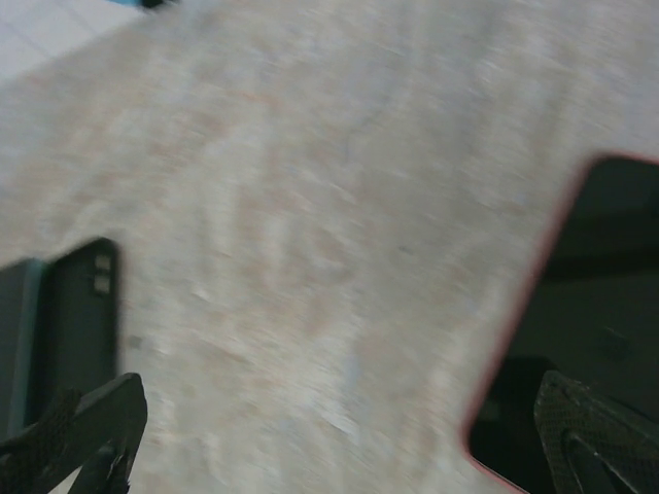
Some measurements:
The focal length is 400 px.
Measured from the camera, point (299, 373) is 21.3 centimetres away.
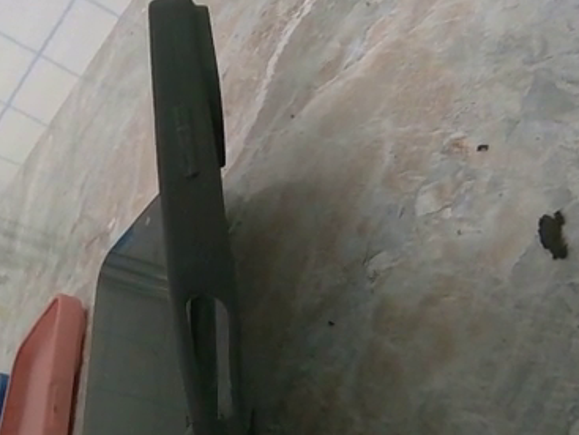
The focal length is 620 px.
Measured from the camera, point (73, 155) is 40.3 centimetres away.
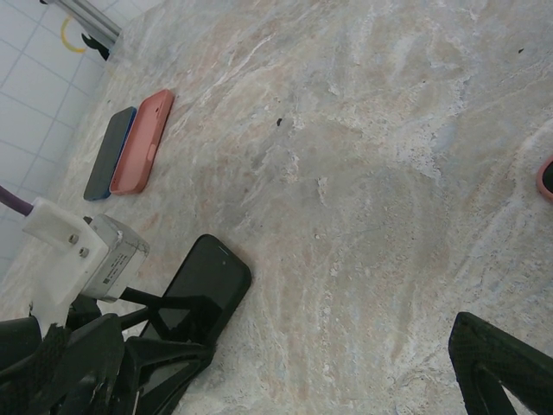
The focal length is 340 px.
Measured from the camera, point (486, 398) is 8.0 centimetres away.
